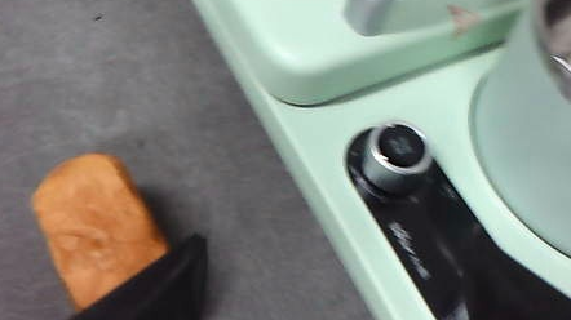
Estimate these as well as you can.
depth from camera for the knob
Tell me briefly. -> The depth is 29.1cm.
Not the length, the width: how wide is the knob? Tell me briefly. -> About 3.2cm, judging by the image.
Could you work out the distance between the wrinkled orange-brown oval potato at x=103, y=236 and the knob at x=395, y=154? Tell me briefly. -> It comes to 14.3cm.
